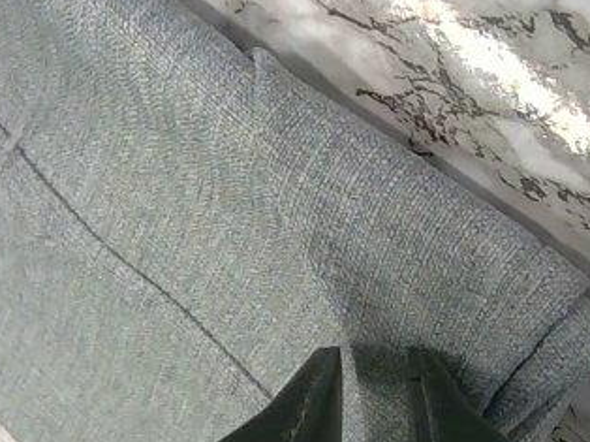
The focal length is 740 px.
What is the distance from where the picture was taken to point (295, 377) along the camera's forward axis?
128 mm

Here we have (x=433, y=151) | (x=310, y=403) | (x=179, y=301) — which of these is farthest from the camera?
(x=179, y=301)

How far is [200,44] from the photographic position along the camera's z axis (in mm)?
157

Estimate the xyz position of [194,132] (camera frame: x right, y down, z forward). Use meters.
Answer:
(-0.021, -0.019, 0.165)

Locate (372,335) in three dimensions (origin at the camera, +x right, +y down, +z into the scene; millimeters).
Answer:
(16, 23, 148)

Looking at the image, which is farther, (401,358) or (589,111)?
(401,358)

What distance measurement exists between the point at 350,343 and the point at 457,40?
0.211 ft

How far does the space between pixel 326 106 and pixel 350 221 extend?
0.023 m

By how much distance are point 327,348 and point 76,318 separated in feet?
0.335

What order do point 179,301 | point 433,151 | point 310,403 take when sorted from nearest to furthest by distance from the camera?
point 310,403, point 433,151, point 179,301

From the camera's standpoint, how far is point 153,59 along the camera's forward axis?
162 mm

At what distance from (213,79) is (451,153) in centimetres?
5.2

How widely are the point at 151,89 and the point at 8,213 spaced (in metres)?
0.081

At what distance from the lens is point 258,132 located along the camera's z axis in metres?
0.152

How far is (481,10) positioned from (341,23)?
29 mm

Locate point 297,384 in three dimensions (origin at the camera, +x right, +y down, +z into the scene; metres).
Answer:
(0.001, 0.027, 0.124)

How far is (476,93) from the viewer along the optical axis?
0.419ft

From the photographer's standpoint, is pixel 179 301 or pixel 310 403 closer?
pixel 310 403

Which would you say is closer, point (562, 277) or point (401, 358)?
point (562, 277)

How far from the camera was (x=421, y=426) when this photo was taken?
104mm

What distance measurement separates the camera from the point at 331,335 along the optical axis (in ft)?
0.519

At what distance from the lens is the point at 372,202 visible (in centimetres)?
14.0

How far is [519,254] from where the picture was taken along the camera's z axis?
12.5 centimetres
